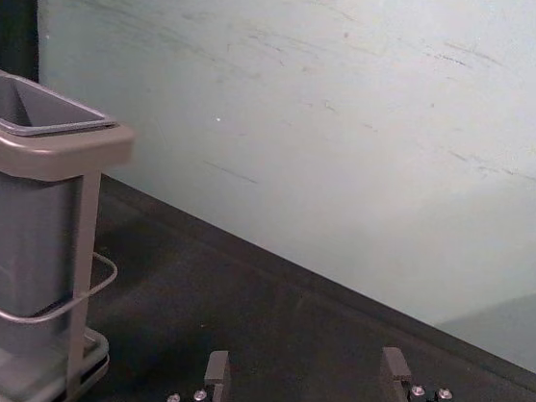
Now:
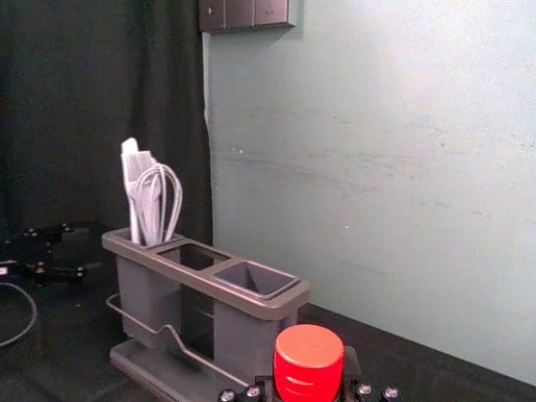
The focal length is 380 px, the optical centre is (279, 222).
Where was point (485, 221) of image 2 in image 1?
[371, 136]
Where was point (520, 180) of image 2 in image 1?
[415, 95]
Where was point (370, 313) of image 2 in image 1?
[230, 223]
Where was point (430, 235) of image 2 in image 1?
[311, 143]
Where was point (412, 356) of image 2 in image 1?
[276, 272]
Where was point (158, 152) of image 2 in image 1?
out of view
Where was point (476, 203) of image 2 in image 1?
[367, 114]
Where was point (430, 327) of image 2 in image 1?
[292, 244]
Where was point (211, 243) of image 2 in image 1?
hidden
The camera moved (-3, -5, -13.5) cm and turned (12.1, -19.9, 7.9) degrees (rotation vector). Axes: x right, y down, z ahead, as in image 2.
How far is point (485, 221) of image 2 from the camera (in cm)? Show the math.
Match in image 1: (371, 136)
Lens distortion: small
With the camera's turn undone = (371, 136) rotated by (-12.1, 19.9, -7.9) degrees = (515, 188)
Shift in y = 188 − 221 = -33 px
Pixels from centre = 188 − 222 = -34 px
Depth = (focal length × move down − pixels from centre × move ahead) / shift = (380 × (-5) − (-34) × (-13.5)) / (-33) = (-1900 − 459) / (-33) = -2359 / (-33) = 71.5 cm
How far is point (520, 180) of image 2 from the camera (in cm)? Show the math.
Match in image 1: (415, 95)
Lens distortion: small
With the camera's turn undone = (415, 95) rotated by (-12.1, 19.9, -7.9) degrees = (561, 134)
Shift in y = 134 − 180 = -46 px
Pixels from centre = 134 − 222 = -88 px
Depth = (focal length × move down − pixels from centre × move ahead) / shift = (380 × (-5) − (-88) × (-13.5)) / (-46) = (-1900 − 1188) / (-46) = -3088 / (-46) = 67.1 cm
